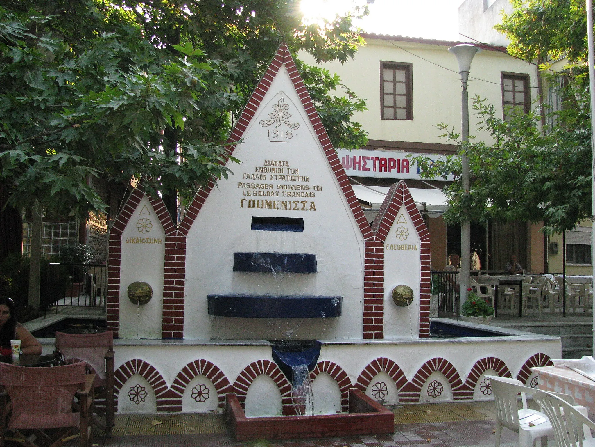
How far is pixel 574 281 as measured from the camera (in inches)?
565

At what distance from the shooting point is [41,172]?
5070 millimetres

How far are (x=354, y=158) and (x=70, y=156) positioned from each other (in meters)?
11.7

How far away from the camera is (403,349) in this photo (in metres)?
6.87

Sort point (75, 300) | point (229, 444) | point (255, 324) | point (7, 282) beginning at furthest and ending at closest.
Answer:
point (75, 300) → point (7, 282) → point (255, 324) → point (229, 444)

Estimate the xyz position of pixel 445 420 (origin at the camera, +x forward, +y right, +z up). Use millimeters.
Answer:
(6164, 1710, -2273)

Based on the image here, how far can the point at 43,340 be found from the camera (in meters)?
6.27

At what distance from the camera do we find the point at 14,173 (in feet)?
19.0

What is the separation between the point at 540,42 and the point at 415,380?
10.3 m

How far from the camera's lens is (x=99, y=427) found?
16.8ft

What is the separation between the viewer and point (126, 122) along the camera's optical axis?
493cm

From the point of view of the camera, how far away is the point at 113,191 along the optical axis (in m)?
19.5

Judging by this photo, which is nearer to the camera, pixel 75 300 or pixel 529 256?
pixel 75 300

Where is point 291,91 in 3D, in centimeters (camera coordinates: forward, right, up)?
(821, -9, 203)

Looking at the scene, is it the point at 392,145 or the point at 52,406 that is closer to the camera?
the point at 52,406

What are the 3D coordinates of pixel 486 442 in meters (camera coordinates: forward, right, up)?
(5.42, 1.92, -2.22)

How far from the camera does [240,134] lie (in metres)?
7.89

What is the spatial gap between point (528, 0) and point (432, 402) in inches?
455

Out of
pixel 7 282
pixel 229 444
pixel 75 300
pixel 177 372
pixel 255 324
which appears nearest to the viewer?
pixel 229 444

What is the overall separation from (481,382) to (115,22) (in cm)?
826

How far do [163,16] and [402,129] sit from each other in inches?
380

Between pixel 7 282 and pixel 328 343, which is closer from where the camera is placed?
pixel 328 343

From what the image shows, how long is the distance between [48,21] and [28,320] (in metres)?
4.61
